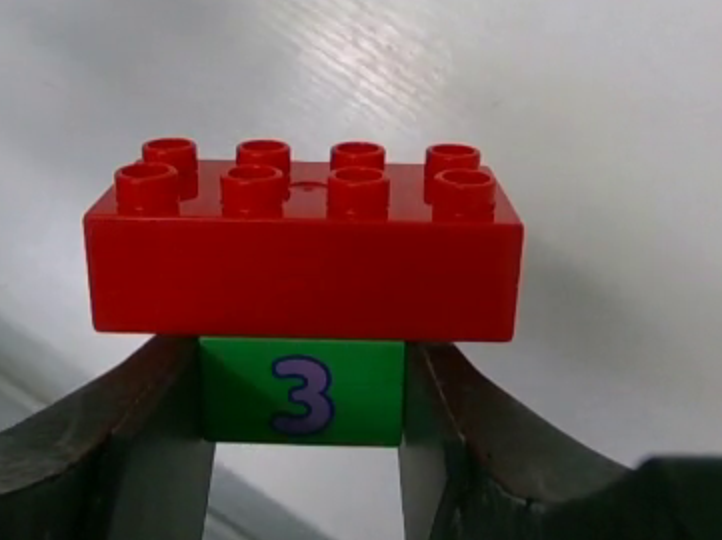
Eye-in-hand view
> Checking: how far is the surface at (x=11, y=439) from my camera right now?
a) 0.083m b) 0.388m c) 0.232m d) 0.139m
a
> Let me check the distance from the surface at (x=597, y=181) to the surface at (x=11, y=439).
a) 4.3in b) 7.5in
b
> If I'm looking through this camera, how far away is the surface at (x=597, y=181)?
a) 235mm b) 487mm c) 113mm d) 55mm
a
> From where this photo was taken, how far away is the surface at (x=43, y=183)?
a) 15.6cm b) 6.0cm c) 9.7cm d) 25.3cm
d
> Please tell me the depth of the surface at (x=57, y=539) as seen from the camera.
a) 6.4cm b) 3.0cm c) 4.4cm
a
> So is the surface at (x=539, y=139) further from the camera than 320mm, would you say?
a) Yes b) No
b
